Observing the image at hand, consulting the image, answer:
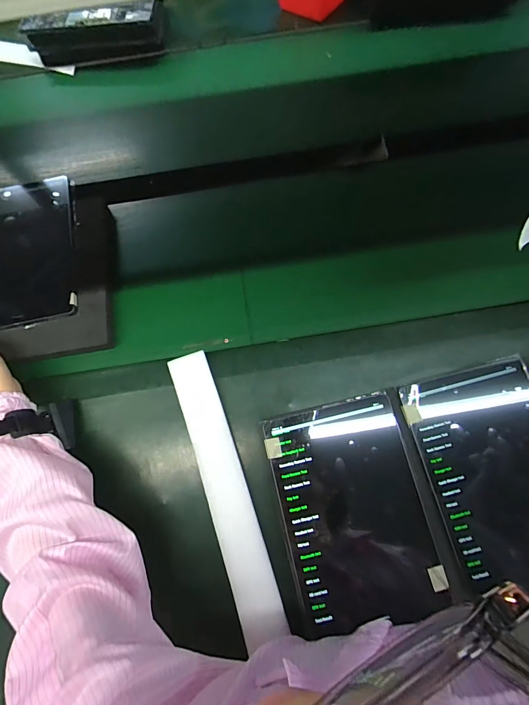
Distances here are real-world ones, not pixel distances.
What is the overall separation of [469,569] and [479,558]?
0.016 metres

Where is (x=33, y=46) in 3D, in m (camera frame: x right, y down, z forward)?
(-0.470, -0.623, 0.701)

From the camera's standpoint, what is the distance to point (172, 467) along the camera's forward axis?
18.45 inches

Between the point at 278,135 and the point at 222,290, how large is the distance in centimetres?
29.9

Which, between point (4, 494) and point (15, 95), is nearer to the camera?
point (4, 494)

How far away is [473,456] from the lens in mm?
410

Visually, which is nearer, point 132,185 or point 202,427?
point 202,427

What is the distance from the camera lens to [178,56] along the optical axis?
714 millimetres

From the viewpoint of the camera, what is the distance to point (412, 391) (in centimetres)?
45.0

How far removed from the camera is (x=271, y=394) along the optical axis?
1.642 feet

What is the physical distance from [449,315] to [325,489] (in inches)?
13.90

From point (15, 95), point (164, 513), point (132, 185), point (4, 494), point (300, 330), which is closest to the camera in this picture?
point (4, 494)

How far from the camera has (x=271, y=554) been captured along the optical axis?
423 millimetres

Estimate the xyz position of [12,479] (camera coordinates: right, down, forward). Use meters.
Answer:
(-0.265, 0.134, 0.362)

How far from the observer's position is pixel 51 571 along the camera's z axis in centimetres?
31.0

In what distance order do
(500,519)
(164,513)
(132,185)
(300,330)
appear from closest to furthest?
1. (500,519)
2. (164,513)
3. (300,330)
4. (132,185)

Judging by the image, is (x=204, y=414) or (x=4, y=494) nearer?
(x=4, y=494)

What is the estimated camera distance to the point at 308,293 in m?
0.591

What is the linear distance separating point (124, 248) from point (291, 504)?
50.8 centimetres

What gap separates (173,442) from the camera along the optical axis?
47.8cm

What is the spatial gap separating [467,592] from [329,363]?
0.297m

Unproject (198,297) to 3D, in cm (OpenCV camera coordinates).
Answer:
(-10.9, -9.2, 57.2)

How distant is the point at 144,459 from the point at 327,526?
0.845ft
